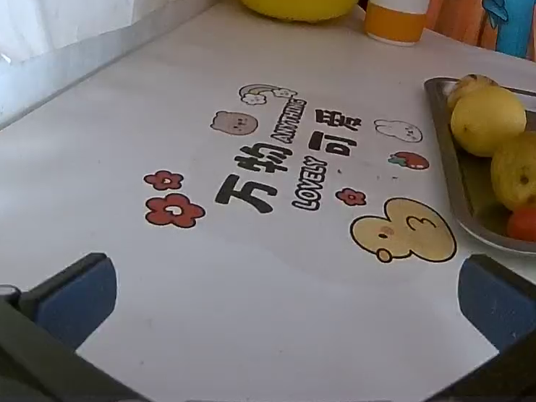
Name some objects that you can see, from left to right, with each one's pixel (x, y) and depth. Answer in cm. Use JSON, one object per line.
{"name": "colorful children's drawing", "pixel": [240, 123], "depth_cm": 38.5}
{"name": "colorful children's drawing", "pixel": [408, 228], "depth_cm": 29.3}
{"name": "yellow pear", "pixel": [485, 117], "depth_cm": 37.9}

